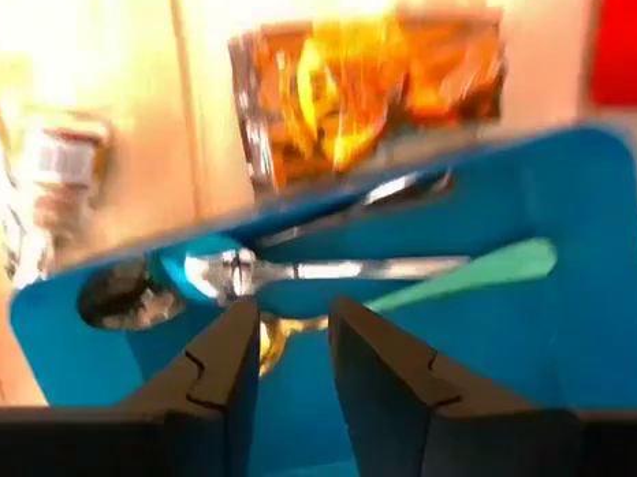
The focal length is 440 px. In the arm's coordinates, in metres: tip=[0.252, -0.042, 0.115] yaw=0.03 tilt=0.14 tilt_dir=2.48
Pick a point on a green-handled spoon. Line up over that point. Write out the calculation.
Green-handled spoon: pixel (522, 260)
Spot straight below the gripper: (302, 211)
Gap right in the picture ≈ 0.111 m
Gap up in the picture ≈ -0.023 m
Picture right, in the arm's axes = (cos(yaw), sin(yaw)) = (cos(0.03), sin(0.03)) = (1.000, 0.030)
Picture up, in the arm's axes = (-sin(yaw), cos(yaw)) = (-0.030, 1.000)
Move = gap right × picture right + gap up × picture up = 0.111 × (1.000, 0.030) + (-0.023) × (-0.030, 1.000) = (0.112, -0.020) m
Target = tip + move = (0.252, -0.042) + (0.112, -0.020) = (0.364, -0.062) m
Length of the move = √(0.112² + (-0.020)²) = 0.114 m
Lined up already (within 0.02 m)? 0.114 ≥ 0.02, so no
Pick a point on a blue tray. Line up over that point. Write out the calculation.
Blue tray: pixel (557, 334)
Spot straight below the gripper: (302, 211)
Gap right in the picture ≈ 0.138 m
Gap up in the picture ≈ -0.065 m
Picture right, in the arm's axes = (cos(yaw), sin(yaw)) = (cos(0.03), sin(0.03)) = (1.000, 0.030)
Picture up, in the arm's axes = (-sin(yaw), cos(yaw)) = (-0.030, 1.000)
Move = gap right × picture right + gap up × picture up = 0.138 × (1.000, 0.030) + (-0.065) × (-0.030, 1.000) = (0.140, -0.061) m
Target = tip + move = (0.252, -0.042) + (0.140, -0.061) = (0.392, -0.103) m
Length of the move = √(0.140² + (-0.061)²) = 0.153 m
Lined up already (within 0.02 m)? 0.153 ≥ 0.02, so no
